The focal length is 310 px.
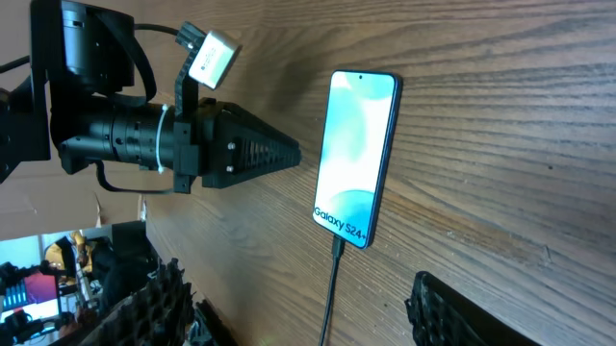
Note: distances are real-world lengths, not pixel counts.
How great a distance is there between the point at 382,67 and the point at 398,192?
0.350ft

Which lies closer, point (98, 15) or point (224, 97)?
point (98, 15)

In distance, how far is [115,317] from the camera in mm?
63

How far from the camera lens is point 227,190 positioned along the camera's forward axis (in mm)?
493

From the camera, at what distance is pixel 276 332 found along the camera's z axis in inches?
16.61

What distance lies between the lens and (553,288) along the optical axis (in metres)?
0.188

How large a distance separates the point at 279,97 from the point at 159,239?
61.2cm

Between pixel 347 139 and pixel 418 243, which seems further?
pixel 347 139

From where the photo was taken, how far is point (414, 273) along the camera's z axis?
0.259 metres

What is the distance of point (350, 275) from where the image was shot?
1.025 feet

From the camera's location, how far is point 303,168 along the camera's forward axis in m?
0.351

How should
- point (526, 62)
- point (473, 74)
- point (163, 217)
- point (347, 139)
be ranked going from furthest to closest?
point (163, 217) > point (347, 139) > point (473, 74) > point (526, 62)

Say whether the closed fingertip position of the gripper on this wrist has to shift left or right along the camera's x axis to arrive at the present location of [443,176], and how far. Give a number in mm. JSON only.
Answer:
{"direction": "right", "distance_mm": 103}

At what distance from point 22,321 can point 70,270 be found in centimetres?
52.6

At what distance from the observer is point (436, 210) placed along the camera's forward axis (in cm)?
23.9

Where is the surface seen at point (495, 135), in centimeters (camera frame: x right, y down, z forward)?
(12.5, -2.4, 20.5)

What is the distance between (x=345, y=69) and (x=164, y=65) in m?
0.520

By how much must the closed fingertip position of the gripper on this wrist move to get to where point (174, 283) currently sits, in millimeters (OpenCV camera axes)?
(-34, -5, -12)

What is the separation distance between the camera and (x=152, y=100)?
737 mm

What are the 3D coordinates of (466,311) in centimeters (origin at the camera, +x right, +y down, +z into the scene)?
(3.5, 3.1, 6.8)

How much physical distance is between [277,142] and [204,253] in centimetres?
39.4

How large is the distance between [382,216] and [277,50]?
0.746 ft

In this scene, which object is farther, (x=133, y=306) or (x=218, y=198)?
(x=218, y=198)

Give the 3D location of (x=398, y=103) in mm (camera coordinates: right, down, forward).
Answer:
(76, -55, 253)

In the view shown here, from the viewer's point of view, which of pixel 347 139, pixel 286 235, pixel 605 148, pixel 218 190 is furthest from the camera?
pixel 218 190

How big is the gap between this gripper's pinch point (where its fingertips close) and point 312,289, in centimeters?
28.2

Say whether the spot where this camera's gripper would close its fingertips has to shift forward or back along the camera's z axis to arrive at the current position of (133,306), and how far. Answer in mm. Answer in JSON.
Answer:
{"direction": "back", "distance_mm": 27}
